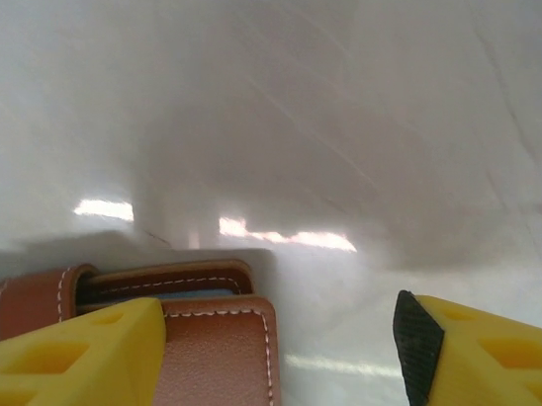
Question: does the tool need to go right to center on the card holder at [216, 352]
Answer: Nope

